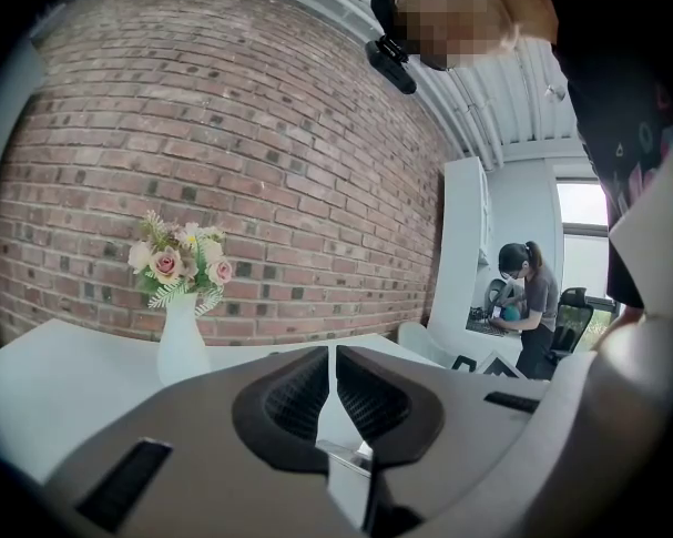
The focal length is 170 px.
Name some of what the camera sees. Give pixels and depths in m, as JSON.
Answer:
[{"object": "brick wall", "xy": [255, 149], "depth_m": 0.418}]

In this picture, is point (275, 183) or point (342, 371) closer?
point (342, 371)

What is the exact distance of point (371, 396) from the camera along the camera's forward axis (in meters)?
0.068

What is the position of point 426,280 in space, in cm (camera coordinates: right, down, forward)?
(64.6, 8.2, 113.0)

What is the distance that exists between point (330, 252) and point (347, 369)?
0.549m

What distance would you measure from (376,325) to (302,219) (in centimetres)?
64.0

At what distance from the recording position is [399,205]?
2.792 ft

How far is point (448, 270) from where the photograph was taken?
103.8 centimetres

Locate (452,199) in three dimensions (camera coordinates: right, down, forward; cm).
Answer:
(85.8, -50.7, 104.0)

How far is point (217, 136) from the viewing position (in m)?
0.346

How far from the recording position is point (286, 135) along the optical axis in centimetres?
46.4

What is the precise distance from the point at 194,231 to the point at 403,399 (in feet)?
0.964

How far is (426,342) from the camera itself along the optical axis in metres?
0.906

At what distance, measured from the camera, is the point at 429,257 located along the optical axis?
112.9 centimetres

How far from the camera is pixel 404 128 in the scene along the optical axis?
2.771 ft

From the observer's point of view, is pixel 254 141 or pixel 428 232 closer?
pixel 254 141

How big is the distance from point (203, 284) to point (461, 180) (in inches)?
60.01

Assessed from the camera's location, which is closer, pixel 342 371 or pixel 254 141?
pixel 342 371
